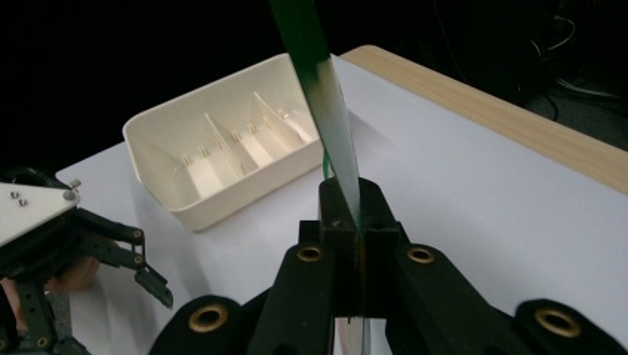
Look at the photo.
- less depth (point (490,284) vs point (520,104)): Point (490,284).
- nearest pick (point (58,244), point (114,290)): Point (58,244).
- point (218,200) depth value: 33.9 cm.
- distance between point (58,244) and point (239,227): 16.2 cm.
